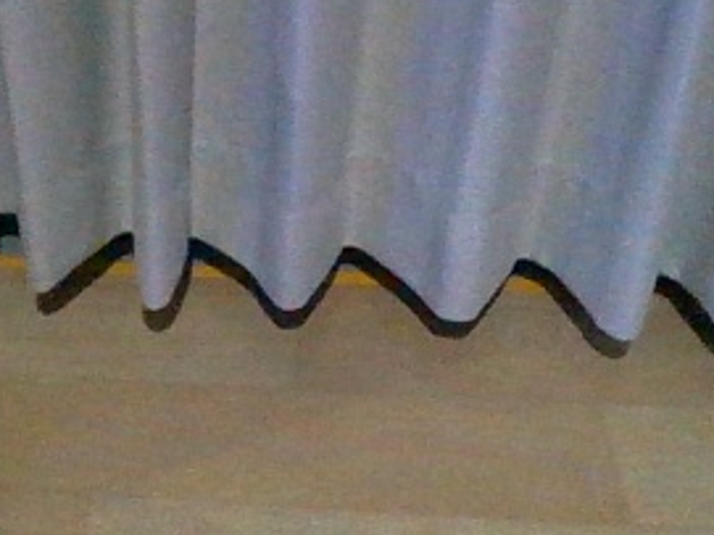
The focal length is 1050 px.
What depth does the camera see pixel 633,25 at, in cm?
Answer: 82.6 cm
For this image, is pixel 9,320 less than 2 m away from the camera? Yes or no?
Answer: yes
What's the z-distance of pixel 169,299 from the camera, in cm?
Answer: 96.3 cm
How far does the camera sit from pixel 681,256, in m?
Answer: 0.959 m
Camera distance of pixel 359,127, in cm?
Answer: 88.8 cm
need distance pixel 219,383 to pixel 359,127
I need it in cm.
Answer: 24.9 cm
